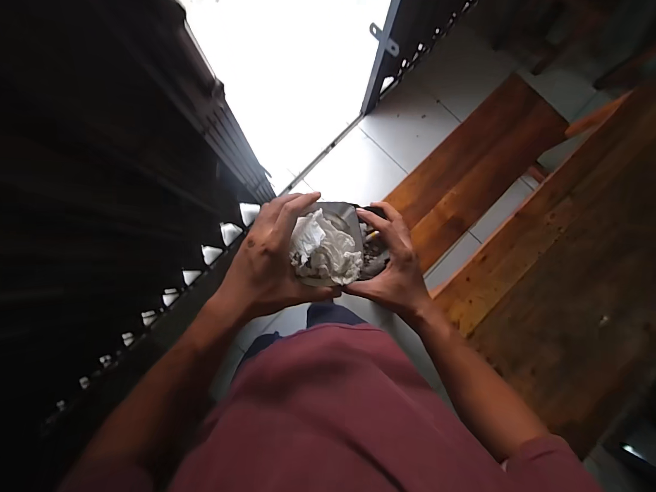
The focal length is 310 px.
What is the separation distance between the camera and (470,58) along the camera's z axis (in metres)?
1.749

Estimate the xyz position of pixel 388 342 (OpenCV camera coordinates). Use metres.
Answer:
(0.119, 0.189, 0.607)

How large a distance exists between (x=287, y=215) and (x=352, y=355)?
277mm

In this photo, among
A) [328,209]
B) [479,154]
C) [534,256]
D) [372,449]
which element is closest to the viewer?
[372,449]

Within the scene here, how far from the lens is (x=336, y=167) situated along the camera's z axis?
152.0 cm

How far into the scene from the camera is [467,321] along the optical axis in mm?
802

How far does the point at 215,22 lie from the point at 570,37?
5.701 feet

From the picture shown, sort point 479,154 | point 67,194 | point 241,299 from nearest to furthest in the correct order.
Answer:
1. point 241,299
2. point 67,194
3. point 479,154

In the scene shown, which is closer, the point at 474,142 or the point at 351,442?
the point at 351,442

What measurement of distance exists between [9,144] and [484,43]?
2.055 metres

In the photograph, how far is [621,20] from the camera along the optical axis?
51.75 inches

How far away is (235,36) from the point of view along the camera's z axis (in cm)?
167.5

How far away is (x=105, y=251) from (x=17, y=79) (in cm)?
28.9

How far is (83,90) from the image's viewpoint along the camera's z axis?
1.620 ft

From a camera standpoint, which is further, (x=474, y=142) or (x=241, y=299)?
(x=474, y=142)

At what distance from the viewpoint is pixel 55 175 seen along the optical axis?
1.559 ft

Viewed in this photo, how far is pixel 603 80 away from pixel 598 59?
113mm

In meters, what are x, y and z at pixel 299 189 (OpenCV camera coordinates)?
(-0.141, -0.278, 1.508)

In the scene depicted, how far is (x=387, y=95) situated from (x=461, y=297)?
1.211m

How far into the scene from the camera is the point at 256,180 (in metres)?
1.090

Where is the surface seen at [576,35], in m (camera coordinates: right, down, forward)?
(1.106, -0.935, 1.371)

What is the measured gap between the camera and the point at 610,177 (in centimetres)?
83.6

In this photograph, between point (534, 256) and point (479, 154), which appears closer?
point (534, 256)
